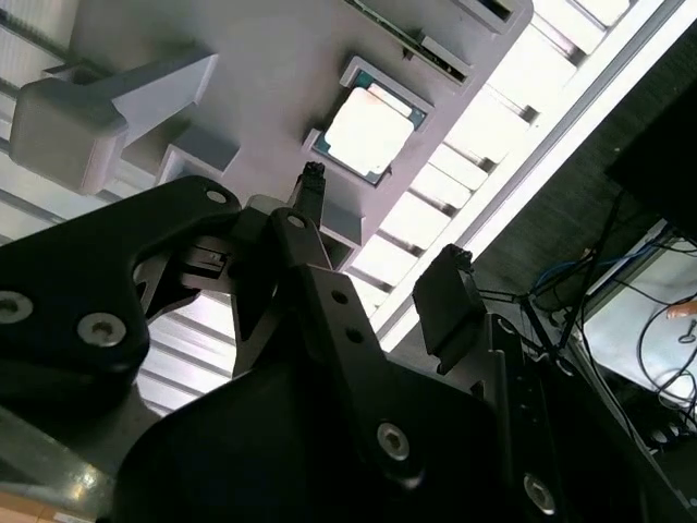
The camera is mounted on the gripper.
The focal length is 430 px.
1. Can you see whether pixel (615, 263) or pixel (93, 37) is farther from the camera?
pixel (615, 263)
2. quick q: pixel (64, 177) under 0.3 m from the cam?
yes
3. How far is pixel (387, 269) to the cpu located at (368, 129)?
0.119 m
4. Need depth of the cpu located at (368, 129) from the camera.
0.257 m
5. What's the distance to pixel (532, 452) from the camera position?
0.074 m
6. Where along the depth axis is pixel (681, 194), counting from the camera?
0.940 m
